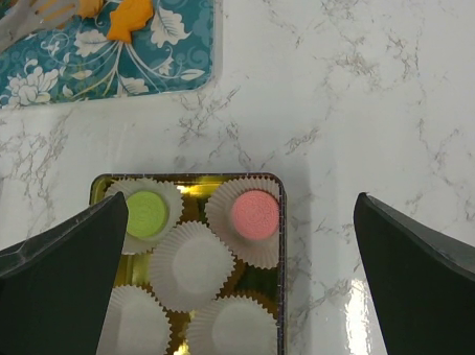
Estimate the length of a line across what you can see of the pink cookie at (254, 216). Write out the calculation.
Actual size ≈ 4.5 cm
Edge pixels: (254, 190), (254, 240)
Size in pixels = 240 − 190 = 50 px
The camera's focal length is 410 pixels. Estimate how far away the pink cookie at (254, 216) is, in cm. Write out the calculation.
Distance from the camera = focal length × actual size / size in pixels = 410 × 4.5 / 50 = 36.9 cm
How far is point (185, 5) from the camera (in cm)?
45.6
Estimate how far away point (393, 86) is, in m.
0.395
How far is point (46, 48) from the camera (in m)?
0.472
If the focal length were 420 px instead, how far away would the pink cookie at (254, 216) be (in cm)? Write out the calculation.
Distance from the camera = focal length × actual size / size in pixels = 420 × 4.5 / 50 = 37.8 cm
